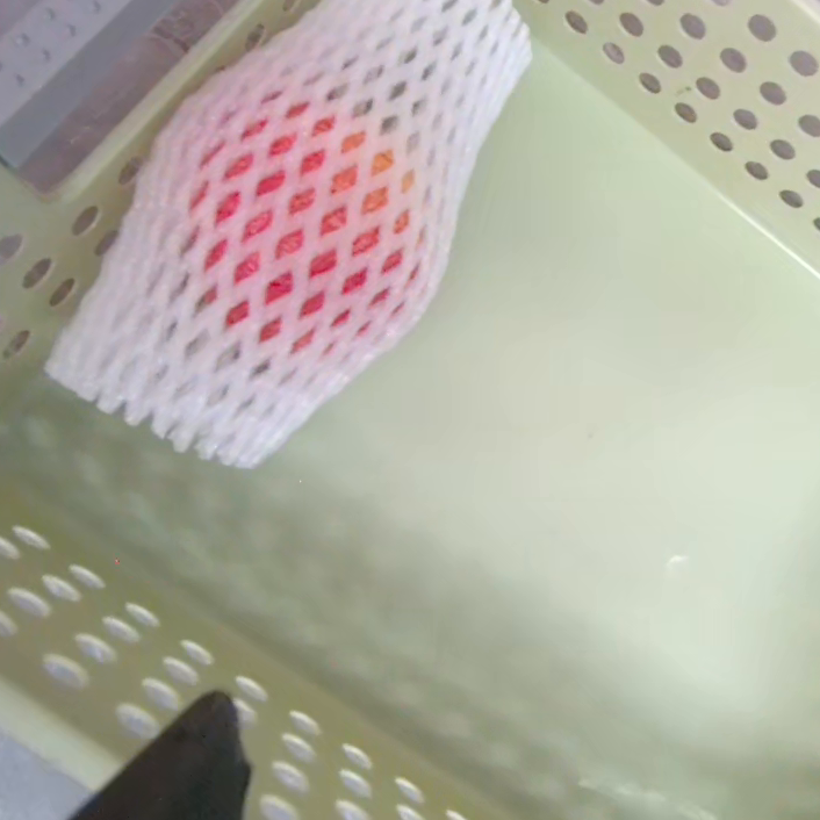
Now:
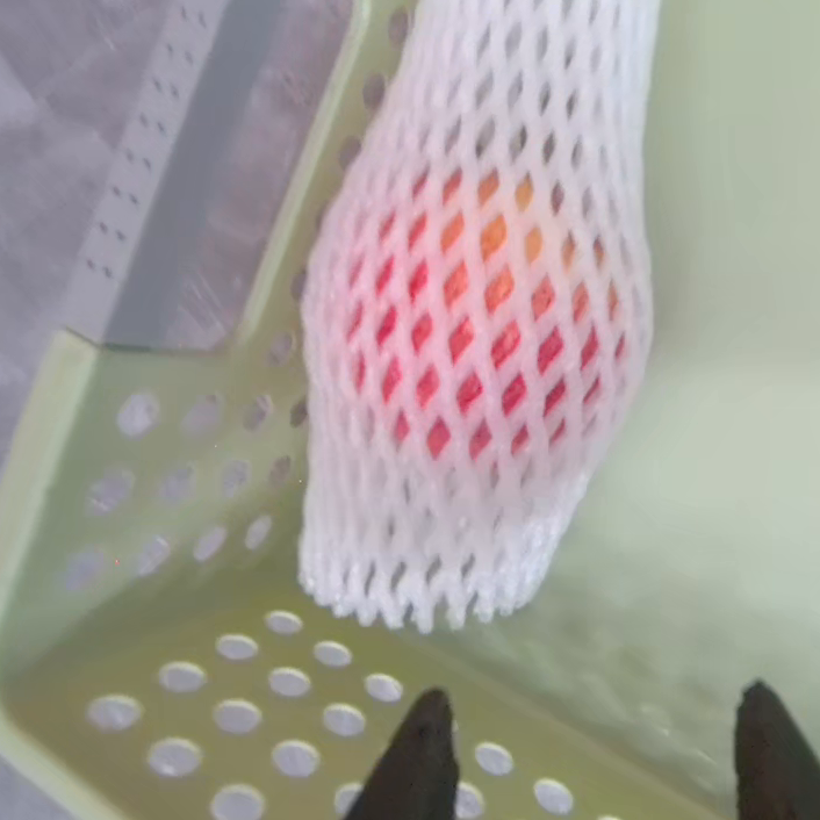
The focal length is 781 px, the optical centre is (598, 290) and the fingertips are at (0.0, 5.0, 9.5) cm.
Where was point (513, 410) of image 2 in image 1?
[348, 294]
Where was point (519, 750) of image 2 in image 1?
[165, 617]
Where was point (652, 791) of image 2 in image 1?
[278, 671]
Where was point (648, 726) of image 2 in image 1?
[285, 616]
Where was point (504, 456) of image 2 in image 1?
[324, 326]
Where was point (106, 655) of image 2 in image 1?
out of view
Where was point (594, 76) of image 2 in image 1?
[476, 94]
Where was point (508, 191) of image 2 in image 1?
[402, 135]
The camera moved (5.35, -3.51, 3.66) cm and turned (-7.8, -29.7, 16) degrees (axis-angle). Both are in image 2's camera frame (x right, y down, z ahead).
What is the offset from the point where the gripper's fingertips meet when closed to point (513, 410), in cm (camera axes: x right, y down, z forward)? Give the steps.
Same point in image 1: (348, 294)
Lens distortion: small
Corrected for the turn = (348, 294) rotated by (7.8, 29.7, -16) degrees = (754, 198)
Disparity in x = 754 − 513 = 241 px
Pixels from centre = 754 − 598 = 156 px
Depth = (focal length × move right − pixels from centre × move ahead) / disparity = (781 × 5.35 − 156 × 3.66) / 241 = (4178.35 − 570.96) / 241 = 3607.39 / 241 = 15.0 cm
Right of the camera = (x − centre x) × depth / focal length = (513 − 598) × 15.0 / 781 = -1.6 cm
Down from the camera = (y − centre y) × depth / focal length = (410 − 290) × 15.0 / 781 = 2.3 cm
From the fingertips = (right, down, depth) − fingertips = (-1.6, 2.3, 15.0) − (0.0, 5.0, 9.5) = (-1.6, -2.7, 5.5) cm
If I closed now, would that point be between the fingertips? no
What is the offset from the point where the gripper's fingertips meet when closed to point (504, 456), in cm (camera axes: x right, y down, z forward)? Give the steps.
Same point in image 1: (324, 326)
Lens distortion: small
Corrected for the turn = (324, 326) rotated by (7.8, 29.7, -16) degrees = (741, 234)
Disparity in x = 741 − 504 = 237 px
Pixels from centre = 741 − 598 = 143 px
Depth = (focal length × move right − pixels from centre × move ahead) / disparity = (781 × 5.35 − 143 × 3.66) / 237 = (4178.35 − 523.38) / 237 = 3654.97 / 237 = 15.4 cm
Right of the camera ≈ -1.9 cm
Down from the camera ≈ 3.1 cm
From the fingertips = (right, down, depth) − fingertips = (-1.9, 3.1, 15.4) − (0.0, 5.0, 9.5) = (-1.9, -1.9, 5.9) cm
If I closed now, would that point be between the fingertips? no
